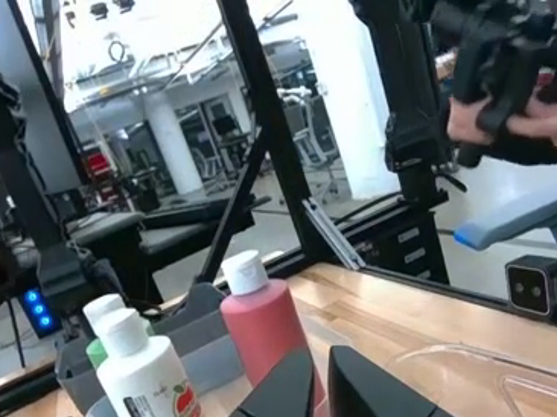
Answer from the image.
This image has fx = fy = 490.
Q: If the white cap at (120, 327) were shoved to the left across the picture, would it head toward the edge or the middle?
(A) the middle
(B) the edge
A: (B) the edge
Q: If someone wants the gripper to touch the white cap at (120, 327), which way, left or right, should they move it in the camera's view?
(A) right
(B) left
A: (B) left
